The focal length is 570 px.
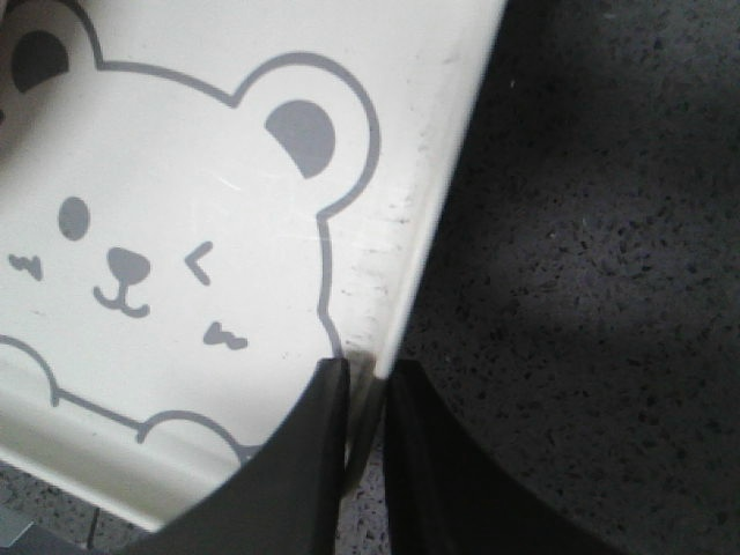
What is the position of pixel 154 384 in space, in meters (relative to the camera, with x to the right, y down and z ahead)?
(-0.053, 0.031, 0.142)

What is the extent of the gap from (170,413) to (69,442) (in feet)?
0.099

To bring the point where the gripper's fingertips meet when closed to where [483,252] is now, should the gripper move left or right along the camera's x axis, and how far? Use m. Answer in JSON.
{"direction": "right", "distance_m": 0.031}

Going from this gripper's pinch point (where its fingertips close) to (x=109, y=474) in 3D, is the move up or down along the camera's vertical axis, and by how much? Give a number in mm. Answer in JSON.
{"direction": "down", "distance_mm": 23}

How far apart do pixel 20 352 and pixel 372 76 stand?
11.9 centimetres

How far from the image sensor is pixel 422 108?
122mm

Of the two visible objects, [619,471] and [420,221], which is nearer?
[420,221]

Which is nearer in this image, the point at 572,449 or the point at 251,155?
the point at 251,155

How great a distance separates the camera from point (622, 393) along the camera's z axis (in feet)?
0.484

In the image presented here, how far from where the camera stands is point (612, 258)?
0.147 meters

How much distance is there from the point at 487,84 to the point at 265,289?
0.261ft

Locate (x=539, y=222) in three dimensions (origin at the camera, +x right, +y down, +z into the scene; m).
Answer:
(0.045, -0.010, 0.152)

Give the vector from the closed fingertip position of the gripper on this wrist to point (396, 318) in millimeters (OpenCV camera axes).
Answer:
(6, -17, 4)

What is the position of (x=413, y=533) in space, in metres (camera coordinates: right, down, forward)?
(0.005, 0.029, 0.061)

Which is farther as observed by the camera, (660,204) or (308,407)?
(660,204)

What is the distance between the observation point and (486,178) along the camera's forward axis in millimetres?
155

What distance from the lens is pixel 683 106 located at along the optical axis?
0.142 m

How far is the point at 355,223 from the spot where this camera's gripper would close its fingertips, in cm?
3.9

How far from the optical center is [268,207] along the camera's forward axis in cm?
13.1

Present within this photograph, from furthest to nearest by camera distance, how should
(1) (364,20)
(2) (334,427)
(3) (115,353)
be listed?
(3) (115,353) > (1) (364,20) > (2) (334,427)

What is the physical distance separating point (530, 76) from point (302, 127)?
6.4cm

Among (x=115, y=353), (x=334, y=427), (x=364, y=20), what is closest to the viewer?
(x=334, y=427)

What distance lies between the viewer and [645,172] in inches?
5.67

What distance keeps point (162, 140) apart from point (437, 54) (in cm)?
6.7

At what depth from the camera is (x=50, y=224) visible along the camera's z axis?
149 mm

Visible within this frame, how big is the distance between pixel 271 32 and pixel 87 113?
5.2 cm

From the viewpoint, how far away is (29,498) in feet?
0.675
